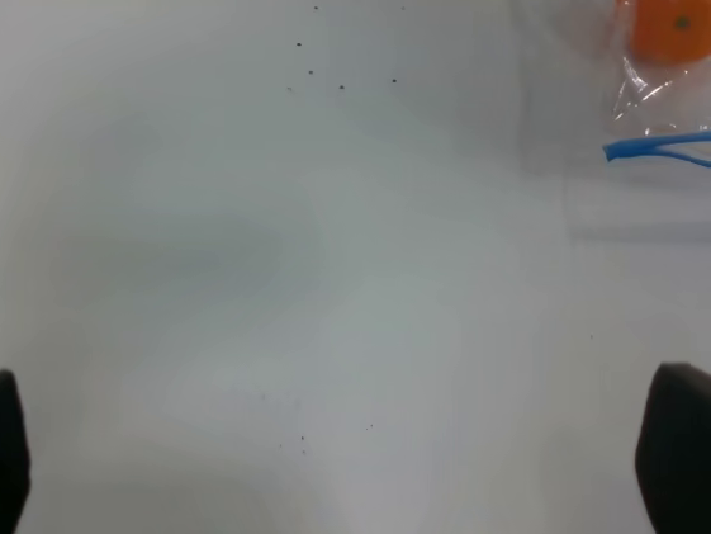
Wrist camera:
Operator: how far sideways is the blue strip from the tool tip
Use centimeters. Positive means left.
Robot: -20
Operator: Going 47 cm along the direction the fingers point: short of the blue strip still?
Robot: no
